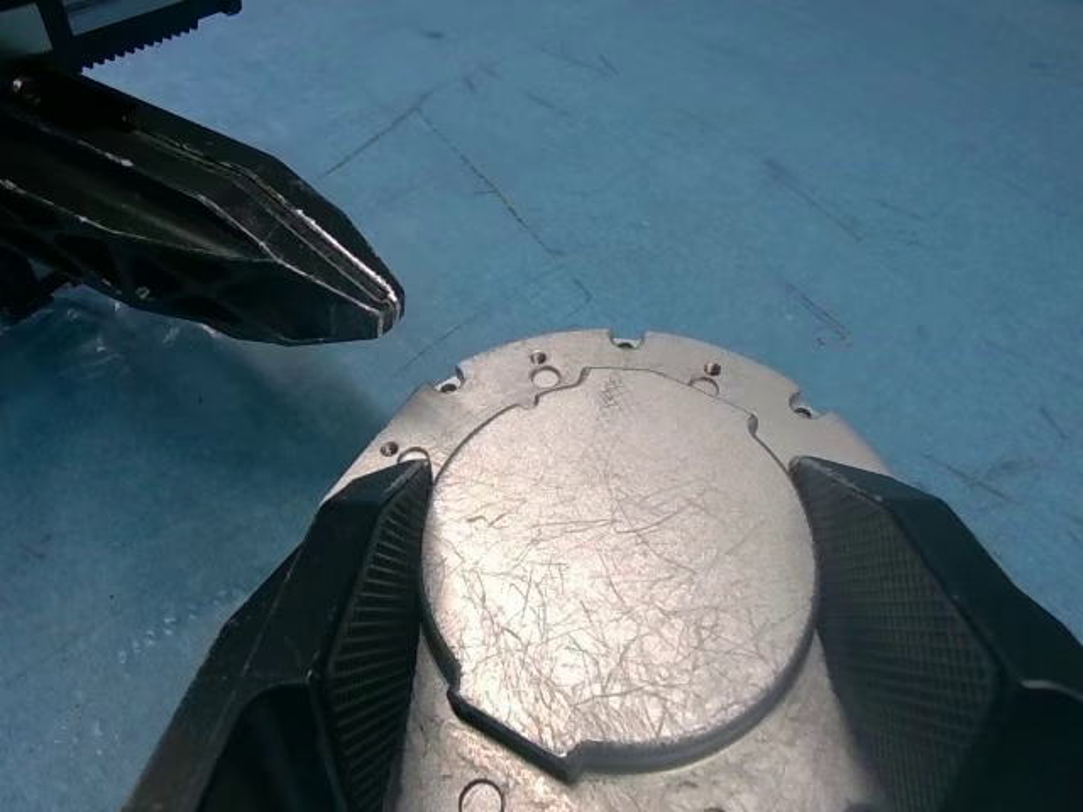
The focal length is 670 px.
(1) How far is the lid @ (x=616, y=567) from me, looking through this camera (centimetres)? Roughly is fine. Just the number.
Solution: 9
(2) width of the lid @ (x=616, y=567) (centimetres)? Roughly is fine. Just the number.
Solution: 5
